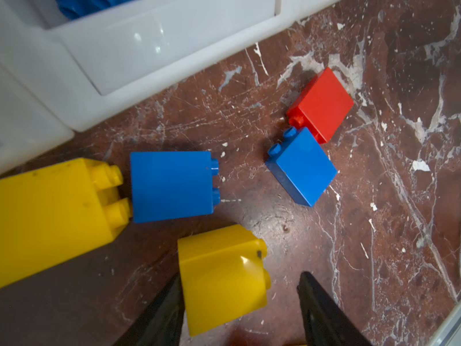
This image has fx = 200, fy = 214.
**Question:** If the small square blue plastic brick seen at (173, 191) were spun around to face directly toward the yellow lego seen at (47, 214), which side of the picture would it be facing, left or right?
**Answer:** Left.

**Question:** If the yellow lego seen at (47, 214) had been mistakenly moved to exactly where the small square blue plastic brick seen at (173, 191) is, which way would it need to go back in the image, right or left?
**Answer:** Left.

